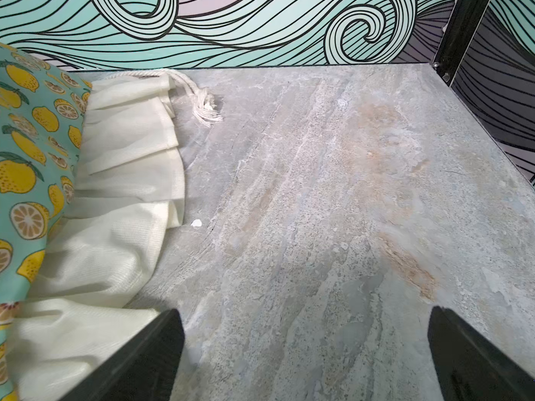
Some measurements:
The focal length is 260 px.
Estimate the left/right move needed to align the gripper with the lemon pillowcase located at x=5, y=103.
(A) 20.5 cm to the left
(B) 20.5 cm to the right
(A) 20.5 cm to the left
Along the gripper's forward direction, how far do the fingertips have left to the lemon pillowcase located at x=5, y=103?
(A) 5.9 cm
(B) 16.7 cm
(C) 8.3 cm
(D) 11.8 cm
(D) 11.8 cm
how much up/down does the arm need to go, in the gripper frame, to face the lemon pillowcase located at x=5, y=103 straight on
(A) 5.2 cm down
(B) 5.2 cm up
(B) 5.2 cm up
